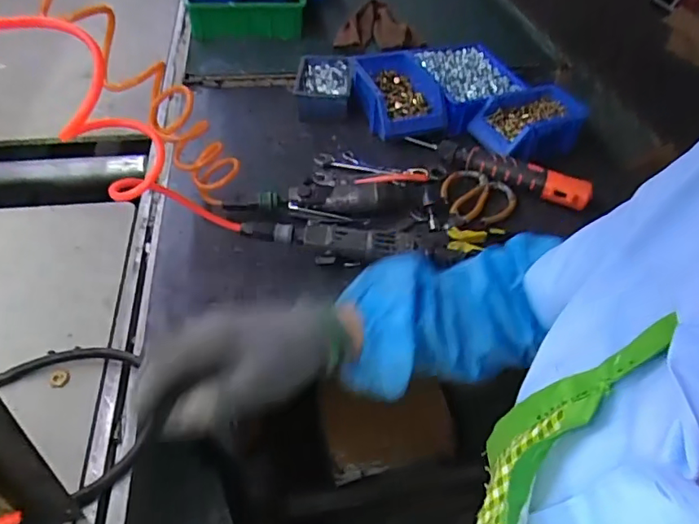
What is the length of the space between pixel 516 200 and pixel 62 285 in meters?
0.591

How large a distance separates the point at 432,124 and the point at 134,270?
497 mm

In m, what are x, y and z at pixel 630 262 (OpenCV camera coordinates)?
(0.166, 0.000, 0.315)

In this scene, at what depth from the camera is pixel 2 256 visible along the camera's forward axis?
0.663 meters

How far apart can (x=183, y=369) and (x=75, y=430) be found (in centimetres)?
26.9

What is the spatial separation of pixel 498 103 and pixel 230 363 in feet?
2.210

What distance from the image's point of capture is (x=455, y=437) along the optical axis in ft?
3.670

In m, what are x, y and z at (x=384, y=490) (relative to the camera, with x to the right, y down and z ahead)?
(0.064, 0.410, 0.957)

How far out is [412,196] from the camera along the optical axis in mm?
731

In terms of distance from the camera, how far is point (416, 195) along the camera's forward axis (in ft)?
2.401

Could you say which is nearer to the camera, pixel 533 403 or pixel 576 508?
pixel 576 508

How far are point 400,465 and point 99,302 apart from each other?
73.0 centimetres

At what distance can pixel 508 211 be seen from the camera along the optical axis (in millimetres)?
739

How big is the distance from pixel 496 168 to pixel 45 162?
0.696 m

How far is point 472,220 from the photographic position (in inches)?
28.46

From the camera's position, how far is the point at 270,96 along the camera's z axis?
3.204ft

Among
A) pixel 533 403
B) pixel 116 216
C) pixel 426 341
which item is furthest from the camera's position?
pixel 116 216

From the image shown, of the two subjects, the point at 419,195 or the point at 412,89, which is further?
the point at 412,89

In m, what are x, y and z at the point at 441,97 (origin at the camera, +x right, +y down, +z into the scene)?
(0.149, -0.267, 0.864)

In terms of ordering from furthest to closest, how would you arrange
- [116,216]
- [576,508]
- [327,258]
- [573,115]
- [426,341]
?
1. [573,115]
2. [116,216]
3. [327,258]
4. [426,341]
5. [576,508]

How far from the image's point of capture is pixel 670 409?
217 millimetres

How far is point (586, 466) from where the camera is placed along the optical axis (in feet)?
0.822

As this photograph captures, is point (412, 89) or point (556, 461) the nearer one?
point (556, 461)
